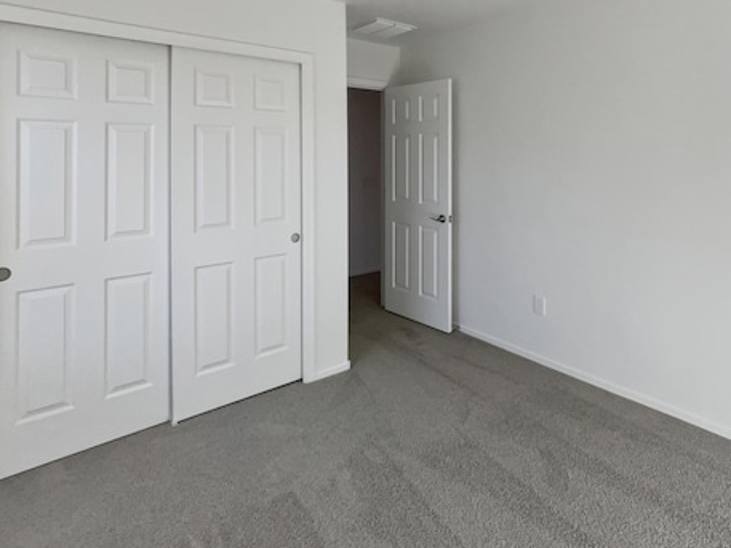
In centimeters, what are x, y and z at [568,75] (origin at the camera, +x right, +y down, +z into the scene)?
(126, -123, 315)

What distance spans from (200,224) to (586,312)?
2.33m

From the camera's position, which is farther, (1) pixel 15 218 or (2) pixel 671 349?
(2) pixel 671 349

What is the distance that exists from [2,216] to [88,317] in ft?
1.85

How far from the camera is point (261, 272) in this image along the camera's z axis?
3.10 m

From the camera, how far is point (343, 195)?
334cm

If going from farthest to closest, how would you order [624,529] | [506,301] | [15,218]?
1. [506,301]
2. [15,218]
3. [624,529]

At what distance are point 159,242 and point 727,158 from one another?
285cm

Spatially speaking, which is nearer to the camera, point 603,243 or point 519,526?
point 519,526

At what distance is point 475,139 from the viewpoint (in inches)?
152

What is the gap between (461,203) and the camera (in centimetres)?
408

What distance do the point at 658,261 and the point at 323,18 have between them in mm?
2375

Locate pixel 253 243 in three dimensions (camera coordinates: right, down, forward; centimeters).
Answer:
(-63, -18, 304)

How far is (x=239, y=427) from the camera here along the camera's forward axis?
2.83 meters

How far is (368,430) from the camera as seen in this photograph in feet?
9.00

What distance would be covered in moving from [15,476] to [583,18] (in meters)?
3.75

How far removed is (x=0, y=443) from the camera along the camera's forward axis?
7.94 ft

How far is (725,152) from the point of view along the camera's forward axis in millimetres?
2457

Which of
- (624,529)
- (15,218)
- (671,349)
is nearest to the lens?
(624,529)

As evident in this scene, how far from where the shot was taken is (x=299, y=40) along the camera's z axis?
3.01 meters

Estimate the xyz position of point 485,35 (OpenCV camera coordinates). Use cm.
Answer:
(86, -170, 363)

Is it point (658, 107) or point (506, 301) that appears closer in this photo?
point (658, 107)

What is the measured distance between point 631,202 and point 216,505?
2.60m
